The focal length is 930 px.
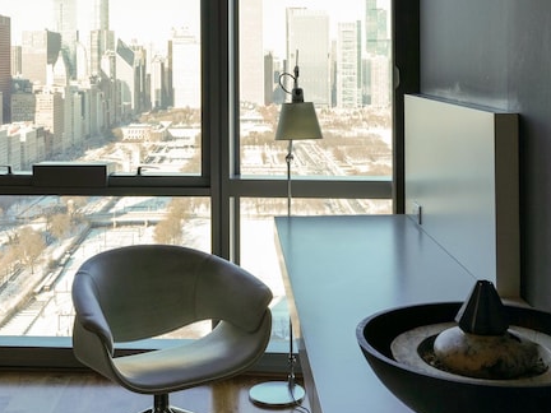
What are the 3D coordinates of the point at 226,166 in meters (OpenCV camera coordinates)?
(-0.24, -0.20, 4.61)

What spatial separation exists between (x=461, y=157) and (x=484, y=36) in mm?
394

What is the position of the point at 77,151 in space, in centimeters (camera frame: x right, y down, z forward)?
(-101, -28, 471)

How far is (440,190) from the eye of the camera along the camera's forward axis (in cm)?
338

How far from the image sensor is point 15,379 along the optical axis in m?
4.49

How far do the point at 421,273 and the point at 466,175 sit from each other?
1.10ft

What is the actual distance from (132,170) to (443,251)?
2.00 meters

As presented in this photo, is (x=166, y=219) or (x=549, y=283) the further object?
(x=166, y=219)

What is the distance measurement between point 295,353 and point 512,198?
211 centimetres

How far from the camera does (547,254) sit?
7.60ft

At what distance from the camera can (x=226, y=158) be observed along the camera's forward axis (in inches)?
181

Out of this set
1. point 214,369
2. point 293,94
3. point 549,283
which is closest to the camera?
point 549,283

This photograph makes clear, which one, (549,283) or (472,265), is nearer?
(549,283)

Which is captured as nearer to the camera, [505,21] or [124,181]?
[505,21]

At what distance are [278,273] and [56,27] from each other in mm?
1670

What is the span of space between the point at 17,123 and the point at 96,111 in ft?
1.34

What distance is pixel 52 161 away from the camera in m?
4.72

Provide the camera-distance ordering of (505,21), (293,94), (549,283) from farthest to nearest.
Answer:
1. (293,94)
2. (505,21)
3. (549,283)

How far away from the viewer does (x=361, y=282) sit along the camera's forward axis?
9.14ft

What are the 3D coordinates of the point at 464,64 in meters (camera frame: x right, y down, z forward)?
(0.66, -0.50, 3.32)

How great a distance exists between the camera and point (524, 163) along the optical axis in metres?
2.54

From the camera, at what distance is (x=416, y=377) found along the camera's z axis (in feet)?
4.38

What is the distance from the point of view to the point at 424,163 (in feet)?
12.5
